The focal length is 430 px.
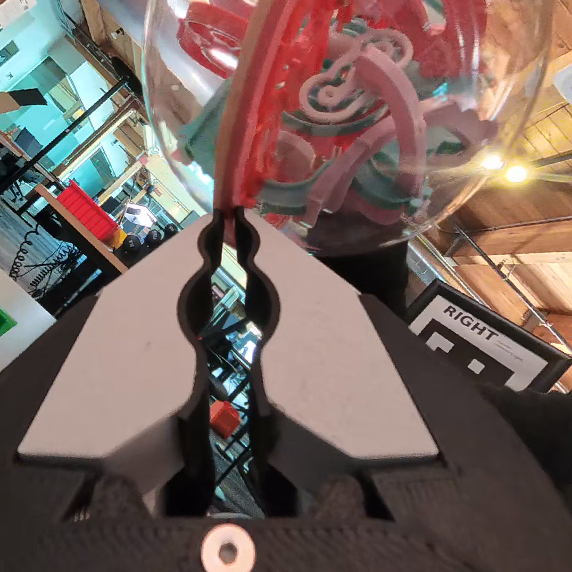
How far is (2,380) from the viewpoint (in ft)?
0.231

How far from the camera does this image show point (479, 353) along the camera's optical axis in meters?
0.794

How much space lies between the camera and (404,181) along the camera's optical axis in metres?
0.139

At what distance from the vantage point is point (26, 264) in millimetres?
3607

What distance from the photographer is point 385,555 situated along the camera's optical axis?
53 millimetres

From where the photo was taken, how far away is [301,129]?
12.7 cm

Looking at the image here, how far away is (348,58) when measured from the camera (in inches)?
4.76

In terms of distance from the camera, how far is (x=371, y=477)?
0.215 ft

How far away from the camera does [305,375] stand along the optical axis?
78 mm

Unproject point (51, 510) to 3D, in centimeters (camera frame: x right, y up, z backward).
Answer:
(-3.1, -2.9, -5.6)

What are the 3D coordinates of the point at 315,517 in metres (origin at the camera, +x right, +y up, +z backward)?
(0.003, -0.030, -0.060)
